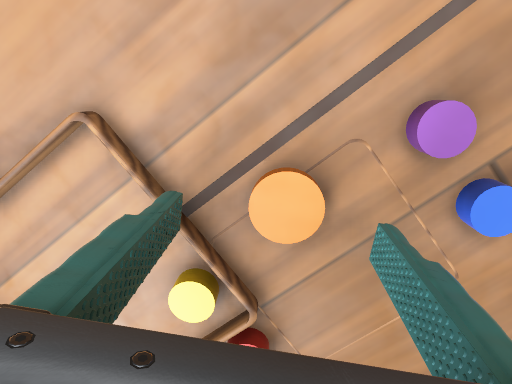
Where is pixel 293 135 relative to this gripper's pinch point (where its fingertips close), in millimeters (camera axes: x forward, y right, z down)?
(11, 11, -55)

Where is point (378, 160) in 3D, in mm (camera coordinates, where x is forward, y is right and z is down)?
(219, 77, -20)

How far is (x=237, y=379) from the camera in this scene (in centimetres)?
6.6

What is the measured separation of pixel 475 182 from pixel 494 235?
0.034 meters

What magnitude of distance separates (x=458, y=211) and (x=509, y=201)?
27mm

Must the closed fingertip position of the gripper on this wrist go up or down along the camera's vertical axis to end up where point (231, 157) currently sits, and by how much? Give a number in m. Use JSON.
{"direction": "up", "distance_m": 0.042}

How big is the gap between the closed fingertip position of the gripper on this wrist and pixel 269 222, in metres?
0.016

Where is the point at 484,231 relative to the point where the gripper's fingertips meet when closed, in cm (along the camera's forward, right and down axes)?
(0.2, 12.5, 0.3)

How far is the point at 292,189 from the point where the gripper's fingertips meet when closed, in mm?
26

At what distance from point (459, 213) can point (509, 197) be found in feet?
0.092

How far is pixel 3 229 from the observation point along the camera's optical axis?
25.0cm

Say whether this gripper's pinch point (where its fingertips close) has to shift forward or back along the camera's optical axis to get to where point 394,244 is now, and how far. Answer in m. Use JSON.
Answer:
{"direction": "back", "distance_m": 0.033}

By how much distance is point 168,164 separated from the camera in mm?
229

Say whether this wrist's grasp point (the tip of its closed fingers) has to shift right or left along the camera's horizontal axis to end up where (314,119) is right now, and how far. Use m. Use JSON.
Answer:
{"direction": "right", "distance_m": 0.023}

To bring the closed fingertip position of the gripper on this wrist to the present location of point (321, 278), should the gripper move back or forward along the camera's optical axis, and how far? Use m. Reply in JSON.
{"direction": "forward", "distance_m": 0.038}

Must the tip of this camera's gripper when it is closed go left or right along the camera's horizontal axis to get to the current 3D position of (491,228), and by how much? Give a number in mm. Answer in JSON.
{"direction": "right", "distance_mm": 128}

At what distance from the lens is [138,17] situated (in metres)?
0.205

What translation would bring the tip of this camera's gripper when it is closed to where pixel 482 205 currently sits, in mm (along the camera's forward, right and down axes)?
(-2, 121, -12)

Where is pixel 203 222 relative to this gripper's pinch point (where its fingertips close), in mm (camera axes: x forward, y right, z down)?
(32, -48, 1)

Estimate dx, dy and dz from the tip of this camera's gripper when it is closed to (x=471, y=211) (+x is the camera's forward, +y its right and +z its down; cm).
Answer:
(-0.1, 11.5, -0.9)
